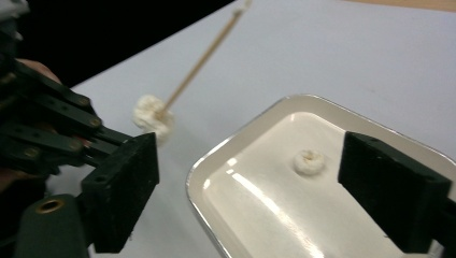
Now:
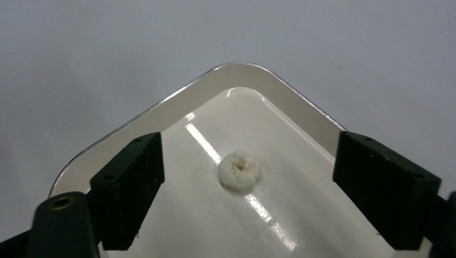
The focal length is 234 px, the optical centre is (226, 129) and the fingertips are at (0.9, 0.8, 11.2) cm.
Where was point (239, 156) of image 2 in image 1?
[307, 151]
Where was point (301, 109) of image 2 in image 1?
[348, 118]
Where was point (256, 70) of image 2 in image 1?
[309, 98]
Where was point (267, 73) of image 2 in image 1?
[317, 99]
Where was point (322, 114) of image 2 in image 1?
[364, 118]
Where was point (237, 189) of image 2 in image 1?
[308, 173]
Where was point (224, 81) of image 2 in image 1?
[287, 108]
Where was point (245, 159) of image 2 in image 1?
[312, 152]
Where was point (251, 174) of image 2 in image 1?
[318, 161]
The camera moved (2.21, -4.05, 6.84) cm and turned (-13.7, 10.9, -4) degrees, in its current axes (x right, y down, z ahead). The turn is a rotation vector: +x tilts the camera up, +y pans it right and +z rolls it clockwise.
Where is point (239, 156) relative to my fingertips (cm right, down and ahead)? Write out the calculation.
Same point in image 1: (307, 151)
Lens distortion: small
With the camera's turn undone = (307, 151) rotated by (13.7, -10.9, 4) degrees = (260, 99)
Parallax in y = 99 − 156 = -57 px
Pixels from centre = 99 − 129 = -30 px
Depth = (focal length × move down − pixels from centre × move ahead) / parallax = (234 × (-4.05) − (-30) × 6.84) / (-57) = (-947.7 − (-205.2)) / (-57) = -742.5 / (-57) = 13.0 cm
Right of the camera = (x − centre x) × depth / focal length = (239 − 226) × 13.0 / 234 = 0.7 cm
Down from the camera = (y − centre y) × depth / focal length = (156 − 129) × 13.0 / 234 = 1.5 cm
Offset = (right, down, depth) − fingertips = (0.7, 1.5, 13.0) − (0.9, 0.8, 11.2) = (-0.2, 0.7, 1.8) cm
Would the fingertips close on that exact spot? maybe
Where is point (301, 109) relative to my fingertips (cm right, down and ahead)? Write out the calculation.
Same point in image 1: (348, 118)
Lens distortion: small
With the camera's turn undone = (348, 118) rotated by (13.7, -10.9, 4) degrees = (301, 70)
Parallax in y = 70 − 109 = -39 px
Pixels from centre = 70 − 129 = -59 px
Depth = (focal length × move down − pixels from centre × move ahead) / parallax = (234 × (-4.05) − (-59) × 6.84) / (-39) = (-947.7 − (-403.56)) / (-39) = -544.14 / (-39) = 14.0 cm
Right of the camera = (x − centre x) × depth / focal length = (301 − 226) × 14.0 / 234 = 4.5 cm
Down from the camera = (y − centre y) × depth / focal length = (109 − 129) × 14.0 / 234 = -1.2 cm
Offset = (right, down, depth) − fingertips = (4.5, -1.2, 14.0) − (0.9, 0.8, 11.2) = (3.6, -2.0, 2.8) cm
Would the fingertips close on that exact spot? no
